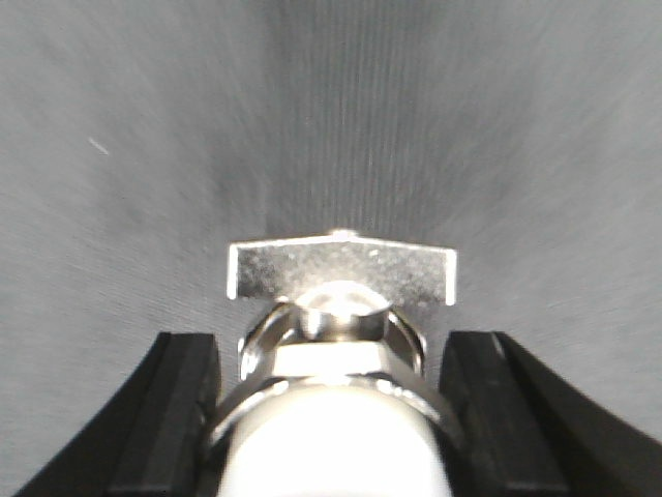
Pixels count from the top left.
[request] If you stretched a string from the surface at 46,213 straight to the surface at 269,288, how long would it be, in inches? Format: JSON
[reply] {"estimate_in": 4.5}
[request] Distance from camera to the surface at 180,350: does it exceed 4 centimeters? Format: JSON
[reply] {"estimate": true}
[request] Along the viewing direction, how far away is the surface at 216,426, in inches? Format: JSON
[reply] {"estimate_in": 3.6}
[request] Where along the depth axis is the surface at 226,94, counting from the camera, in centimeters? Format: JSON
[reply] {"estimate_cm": 17.7}
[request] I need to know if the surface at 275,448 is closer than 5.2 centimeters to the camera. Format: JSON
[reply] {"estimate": false}
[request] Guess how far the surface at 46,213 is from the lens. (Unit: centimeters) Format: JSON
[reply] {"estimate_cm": 18.6}
